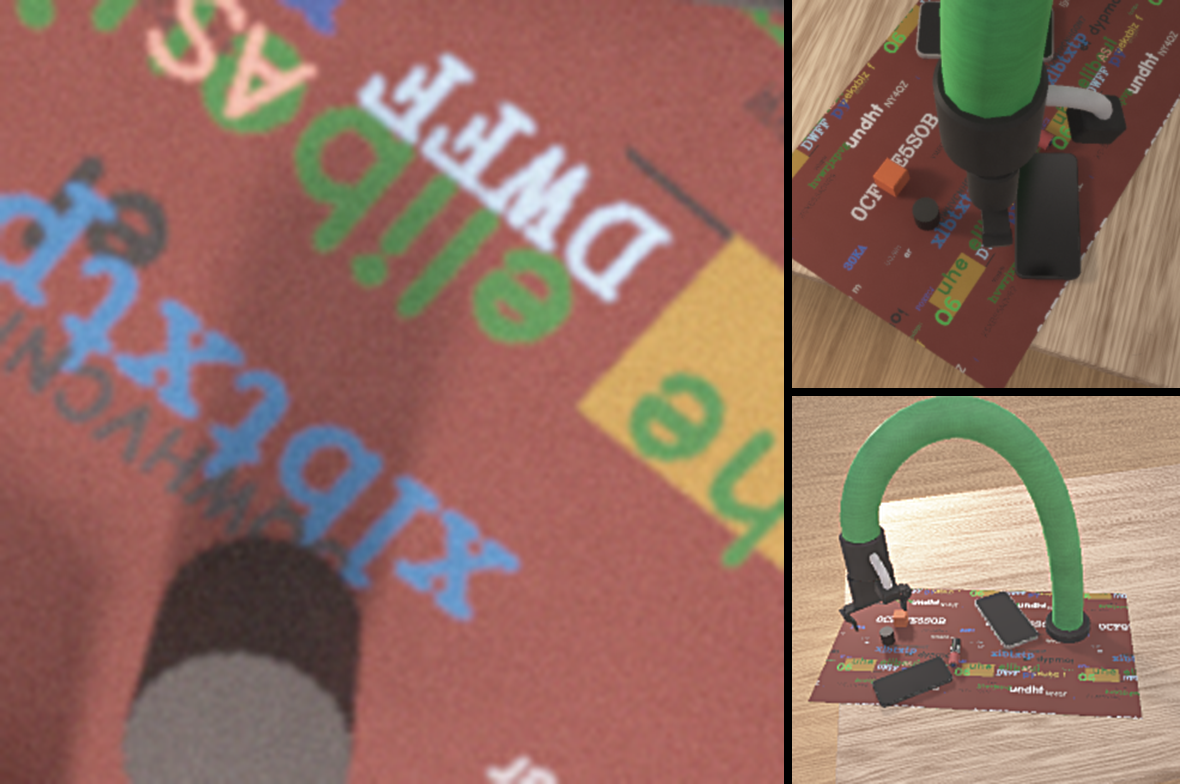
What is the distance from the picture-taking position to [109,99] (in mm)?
231

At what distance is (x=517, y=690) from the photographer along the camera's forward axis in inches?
10.33

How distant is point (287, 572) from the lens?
24.7 cm

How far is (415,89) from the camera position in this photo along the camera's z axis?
0.229 m

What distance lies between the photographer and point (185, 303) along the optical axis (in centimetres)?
24.1

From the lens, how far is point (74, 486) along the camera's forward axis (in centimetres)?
25.2

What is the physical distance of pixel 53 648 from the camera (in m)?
0.262

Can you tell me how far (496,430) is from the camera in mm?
247
